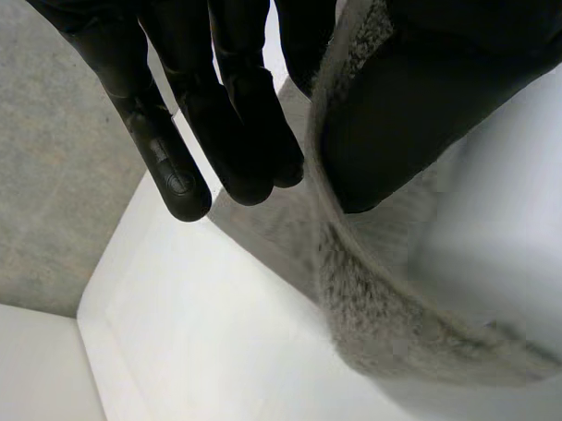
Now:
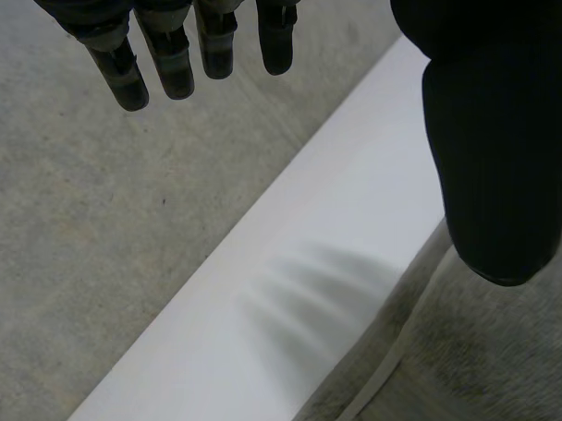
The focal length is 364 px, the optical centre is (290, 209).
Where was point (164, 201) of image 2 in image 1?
[107, 120]
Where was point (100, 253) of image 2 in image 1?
[71, 167]
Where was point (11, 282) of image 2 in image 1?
[14, 198]
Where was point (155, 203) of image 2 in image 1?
[101, 122]
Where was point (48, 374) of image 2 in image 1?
[63, 256]
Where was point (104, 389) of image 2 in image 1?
[106, 256]
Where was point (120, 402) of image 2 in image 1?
[121, 255]
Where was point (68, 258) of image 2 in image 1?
[49, 175]
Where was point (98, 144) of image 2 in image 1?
[41, 83]
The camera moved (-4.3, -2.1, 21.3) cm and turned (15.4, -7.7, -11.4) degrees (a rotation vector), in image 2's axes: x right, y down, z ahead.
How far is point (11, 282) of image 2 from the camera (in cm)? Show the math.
Same point in image 1: (14, 198)
Lens distortion: small
Corrected for the turn = (14, 198) rotated by (-15.4, 7.7, 11.4) degrees = (80, 247)
Shift in x = 80 - 11 = 69 px
Pixels from centre = 80 - 290 = -210 px
Depth = (focal length · move right - pixels from centre · move ahead) / shift = (364 · (-4.3) - (-210) · 21.3) / 69 = (-1565.2 - (-4473)) / 69 = 2907.8 / 69 = 42.1 cm
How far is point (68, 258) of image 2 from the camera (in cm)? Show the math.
Same point in image 1: (49, 175)
Lens distortion: small
Corrected for the turn = (49, 175) rotated by (-15.4, 7.7, 11.4) degrees = (116, 233)
Shift in x = 116 - 68 = 48 px
Pixels from centre = 116 - 290 = -174 px
Depth = (focal length · move right - pixels from centre · move ahead) / shift = (364 · (-4.3) - (-174) · 21.3) / 48 = (-1565.2 - (-3706.2)) / 48 = 2141 / 48 = 44.6 cm
